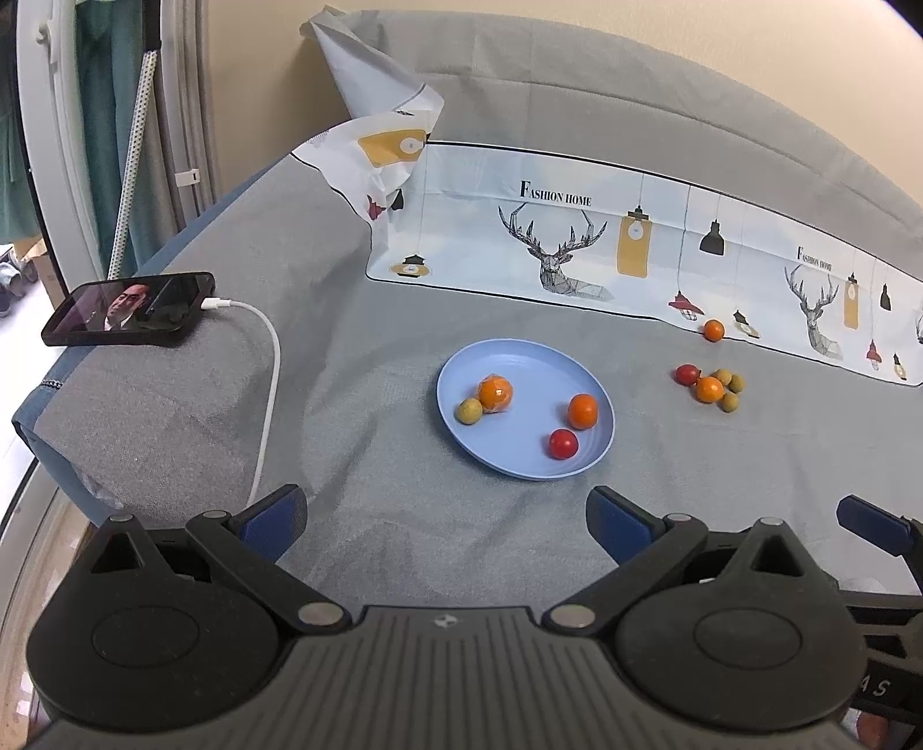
**What's bigger in reality, the orange at 495,392 or the blue plate at 507,441?**
The blue plate

**Looking through the camera, how would the orange at 495,392 have to move, left/right, up/down and forward/back, to end up at the blue plate at 507,441?**
1.3 cm right, 5.0 cm down, 0.7 cm back

**Given the location of the blue plate at 507,441, what camera-frame translation (left/right, up/down, forward/back) would bring the yellow-green round fruit at 469,409 to it?**
4.0 cm right, 3.3 cm down, 0.0 cm forward

